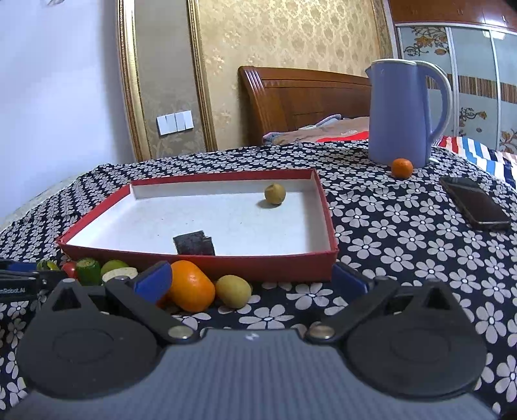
- I want to know how far the yellow fruit located at (x=232, y=289) is from the camera. Use cm.
= 17.5
- How wide does the hand have to open to take the yellow fruit located at (x=232, y=289) (cm)?
= 2.9
- Estimate depth: the small orange located at (x=193, y=290). Use cm.
= 16.4
